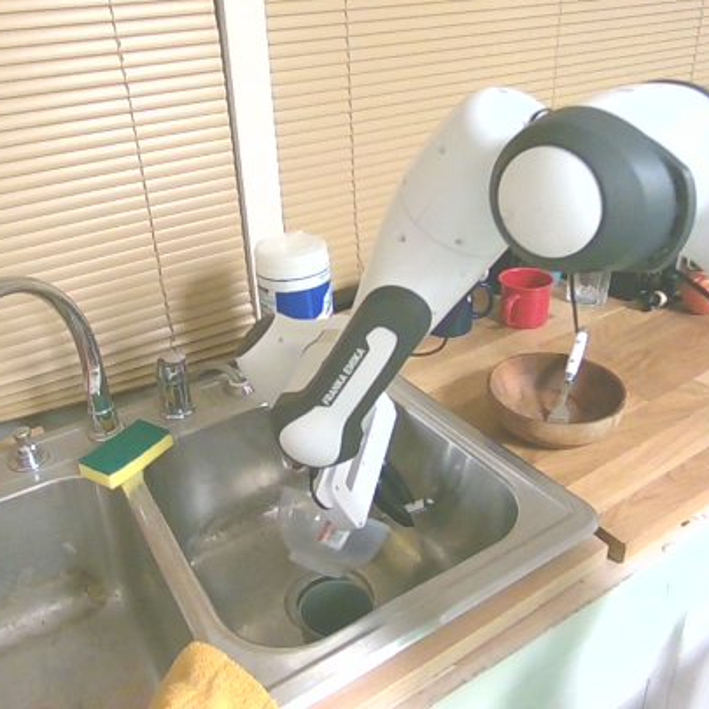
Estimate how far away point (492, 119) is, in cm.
50.7
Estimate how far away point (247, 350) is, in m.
0.79
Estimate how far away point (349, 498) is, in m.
0.82
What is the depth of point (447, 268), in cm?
57.7
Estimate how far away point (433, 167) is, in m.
0.54
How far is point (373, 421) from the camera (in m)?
0.91
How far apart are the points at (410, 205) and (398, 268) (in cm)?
5.5
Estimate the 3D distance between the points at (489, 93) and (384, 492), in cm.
55.1
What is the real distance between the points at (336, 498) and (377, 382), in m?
0.24
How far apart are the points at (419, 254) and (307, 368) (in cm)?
21.3
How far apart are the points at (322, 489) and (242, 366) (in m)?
0.17
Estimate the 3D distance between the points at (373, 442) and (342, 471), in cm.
8.4
